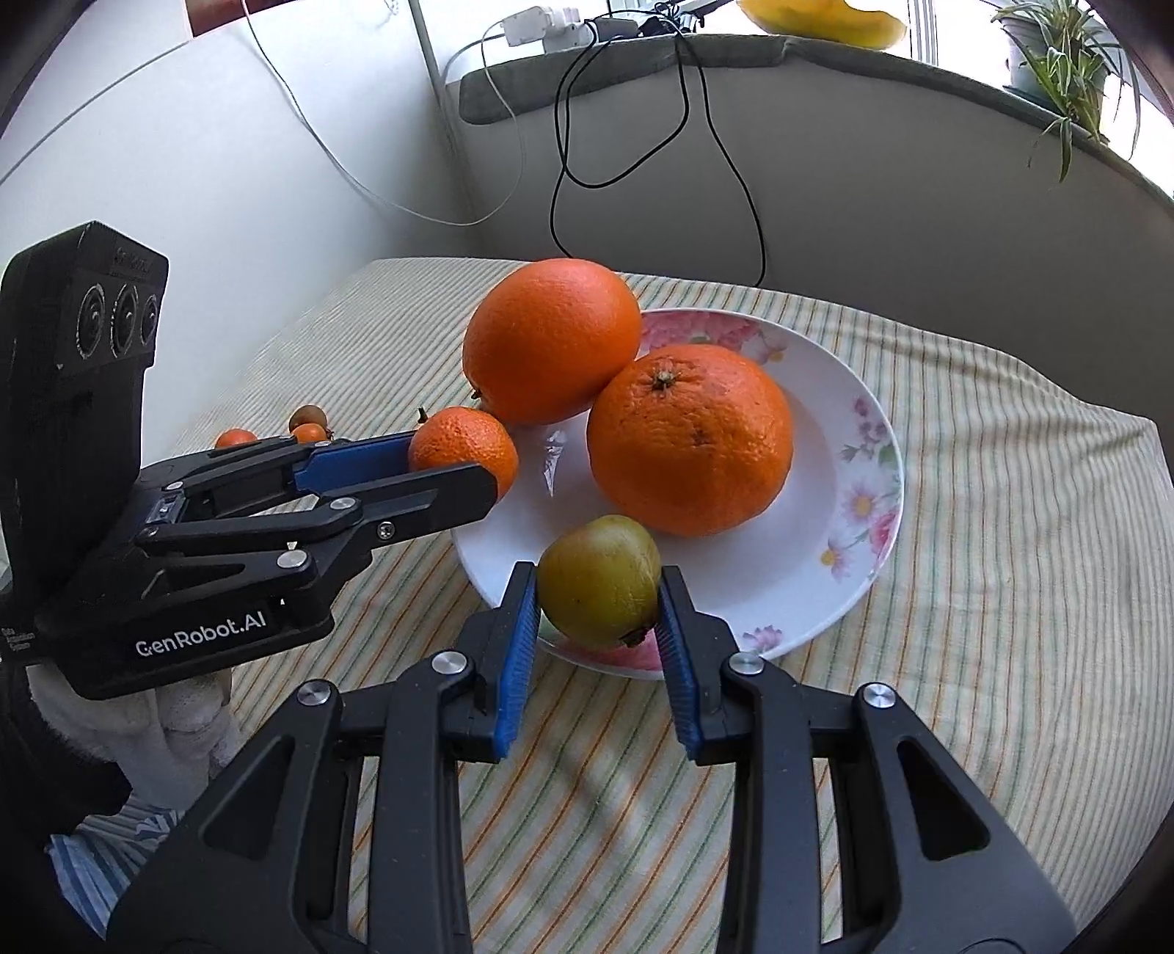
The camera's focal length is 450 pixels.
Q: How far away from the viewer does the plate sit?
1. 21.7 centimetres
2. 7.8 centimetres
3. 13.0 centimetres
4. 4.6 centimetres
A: 3
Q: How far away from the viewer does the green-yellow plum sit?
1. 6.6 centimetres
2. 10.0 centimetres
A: 2
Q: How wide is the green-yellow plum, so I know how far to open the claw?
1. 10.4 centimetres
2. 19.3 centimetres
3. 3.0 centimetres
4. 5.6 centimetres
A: 3
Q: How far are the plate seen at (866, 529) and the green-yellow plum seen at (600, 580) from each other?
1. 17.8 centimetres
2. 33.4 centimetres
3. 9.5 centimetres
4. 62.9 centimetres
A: 3
